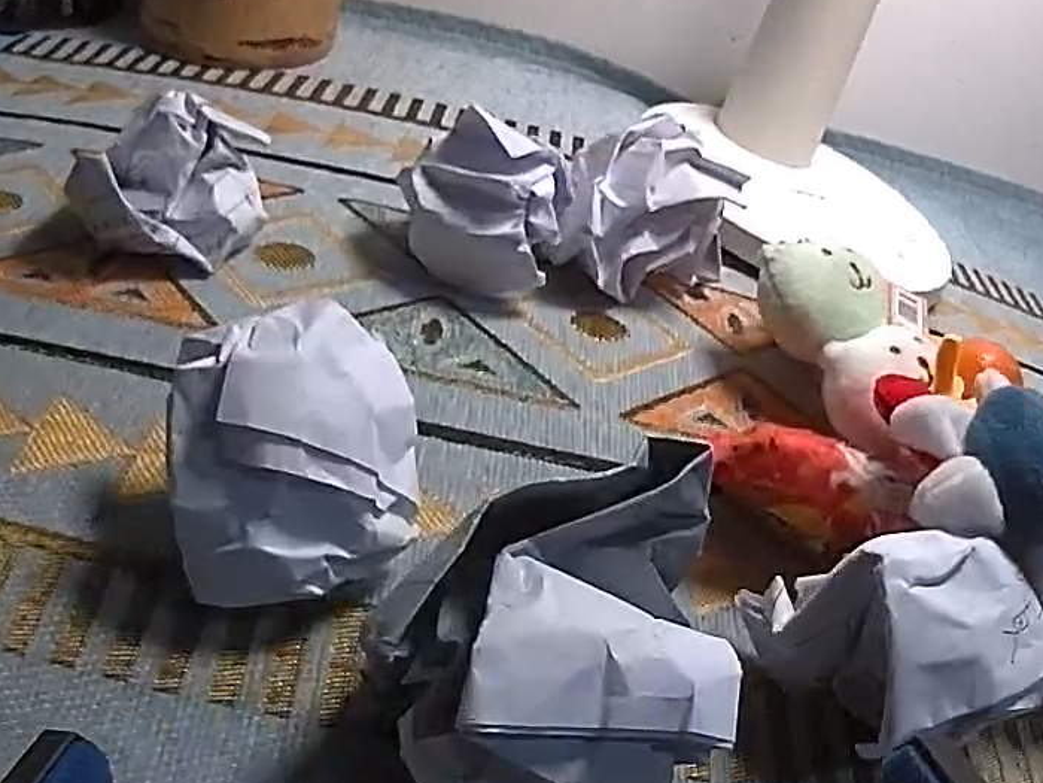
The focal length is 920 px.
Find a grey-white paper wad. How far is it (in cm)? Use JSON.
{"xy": [288, 412], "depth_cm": 15.9}
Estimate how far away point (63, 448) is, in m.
0.196
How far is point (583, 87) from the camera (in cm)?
44.8
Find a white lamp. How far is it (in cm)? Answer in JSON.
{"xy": [835, 14], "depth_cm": 34.7}
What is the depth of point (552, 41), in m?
0.444
